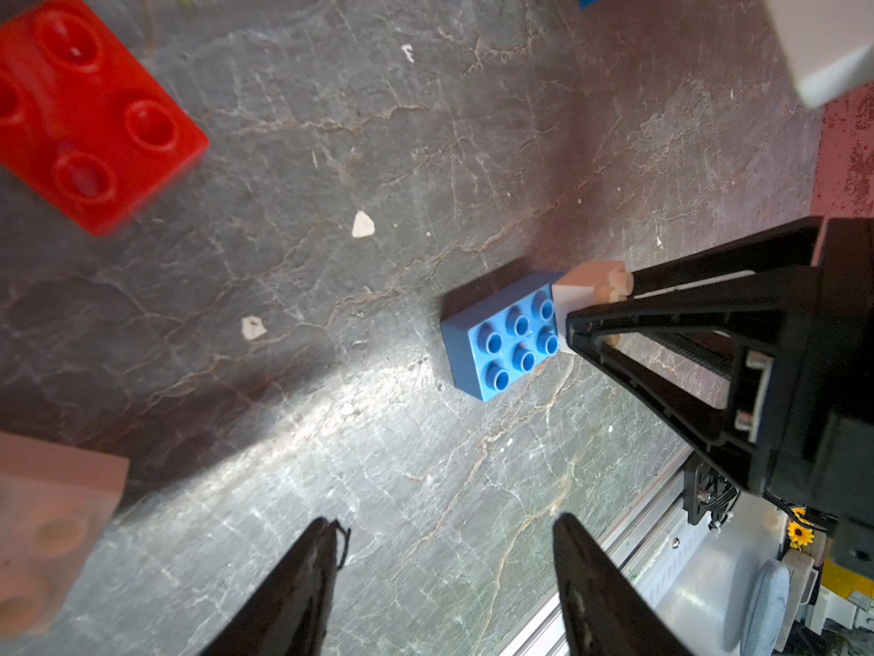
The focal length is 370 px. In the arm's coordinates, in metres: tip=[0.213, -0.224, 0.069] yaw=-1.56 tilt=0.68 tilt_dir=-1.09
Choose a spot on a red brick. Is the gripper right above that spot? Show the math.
Red brick: pixel (64, 114)
Spot straight below the gripper: (354, 444)
Offset right in the image: about -0.063 m
Offset up in the image: about 0.092 m
Image right, in the arm's axes = (cos(yaw), sin(yaw)) = (cos(-1.56), sin(-1.56)) = (0.011, -1.000)
Image up, in the arm's axes = (-sin(yaw), cos(yaw)) = (1.000, 0.011)
Move = offset right * image right + offset up * image up = -0.063 * (0.011, -1.000) + 0.092 * (1.000, 0.011) = (0.091, 0.064) m
New position = tip + move = (0.213, -0.224) + (0.091, 0.064) = (0.304, -0.160) m
Length of the move = sqrt(0.091^2 + 0.064^2) = 0.111 m
Lined up (within 0.02 m)? 0.111 >= 0.02, so no
